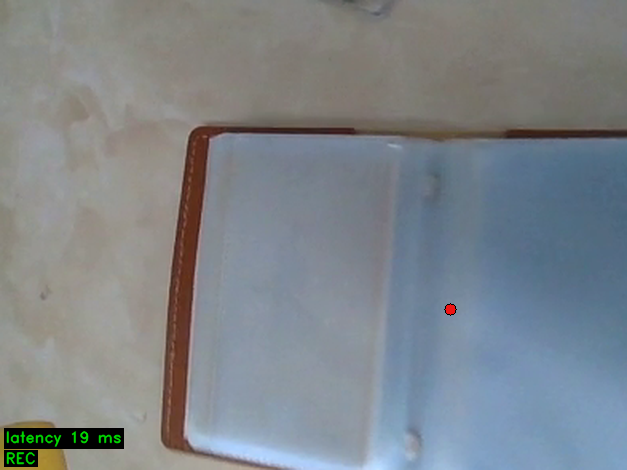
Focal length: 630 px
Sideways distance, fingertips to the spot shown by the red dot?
right 2.5 centimeters
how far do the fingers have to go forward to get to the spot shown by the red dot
about 7.2 centimeters
